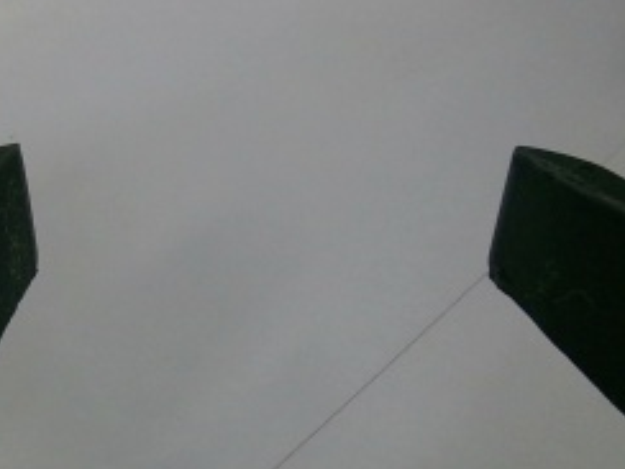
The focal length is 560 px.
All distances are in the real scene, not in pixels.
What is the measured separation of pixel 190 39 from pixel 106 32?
0.160 feet

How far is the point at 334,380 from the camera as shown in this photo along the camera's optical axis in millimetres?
226

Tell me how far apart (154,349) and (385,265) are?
0.111 meters

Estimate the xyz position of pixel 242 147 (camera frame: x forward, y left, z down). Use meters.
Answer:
(0.279, 0.036, -0.044)

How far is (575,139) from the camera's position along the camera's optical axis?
1.115 ft

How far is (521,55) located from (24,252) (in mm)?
356

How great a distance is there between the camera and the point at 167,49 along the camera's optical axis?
12.02 inches

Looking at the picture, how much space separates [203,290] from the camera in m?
0.232

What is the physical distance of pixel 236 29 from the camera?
32.7 cm

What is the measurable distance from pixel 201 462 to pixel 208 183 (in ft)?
0.412

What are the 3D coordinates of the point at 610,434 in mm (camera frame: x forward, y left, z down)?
(245, -118, 80)

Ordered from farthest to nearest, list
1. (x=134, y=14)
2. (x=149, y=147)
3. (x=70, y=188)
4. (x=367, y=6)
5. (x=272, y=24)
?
(x=367, y=6) > (x=272, y=24) > (x=134, y=14) > (x=149, y=147) > (x=70, y=188)

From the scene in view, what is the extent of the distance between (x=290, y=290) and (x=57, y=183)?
118mm

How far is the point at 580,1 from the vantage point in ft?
1.389

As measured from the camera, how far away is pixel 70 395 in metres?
0.196

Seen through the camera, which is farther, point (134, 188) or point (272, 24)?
point (272, 24)

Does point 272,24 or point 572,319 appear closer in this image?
point 572,319

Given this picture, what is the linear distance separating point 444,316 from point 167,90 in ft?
0.585

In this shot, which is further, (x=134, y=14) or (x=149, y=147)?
(x=134, y=14)

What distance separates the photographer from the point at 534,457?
0.758 feet

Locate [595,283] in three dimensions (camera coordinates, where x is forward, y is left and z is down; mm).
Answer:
(85, -39, 7)

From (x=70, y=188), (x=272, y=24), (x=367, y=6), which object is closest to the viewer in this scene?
(x=70, y=188)

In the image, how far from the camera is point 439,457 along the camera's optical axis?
8.71 inches
